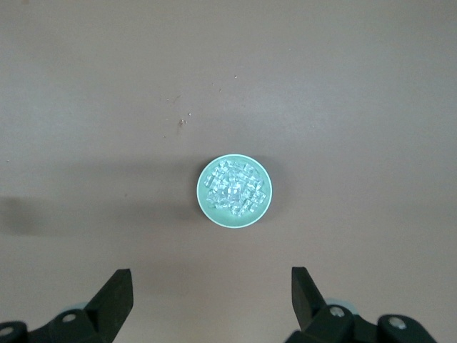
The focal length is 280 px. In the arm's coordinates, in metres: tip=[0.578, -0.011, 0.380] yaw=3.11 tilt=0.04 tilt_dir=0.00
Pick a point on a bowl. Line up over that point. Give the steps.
Bowl: at (234, 191)
Going straight down, the gripper lands at: (230, 182)
Offset right in the picture ≈ 0.007 m
Offset up in the picture ≈ -0.018 m
Picture right, in the arm's axes = (cos(yaw), sin(yaw)) = (cos(3.11), sin(3.11)) = (-1.000, 0.032)
Picture up, in the arm's axes = (-sin(yaw), cos(yaw)) = (-0.032, -1.000)
Move = offset right · picture right + offset up · picture up = 0.007 · (-1.000, 0.032) + (-0.018) · (-0.032, -1.000) = (-0.006, 0.018) m
Target = tip + move = (0.578, -0.011) + (-0.006, 0.018) = (0.572, 0.007) m
Distance to move = √((-0.006)² + 0.018²) = 0.019 m
Lined up already (within 0.02 m)? 0.019 < 0.02, so yes
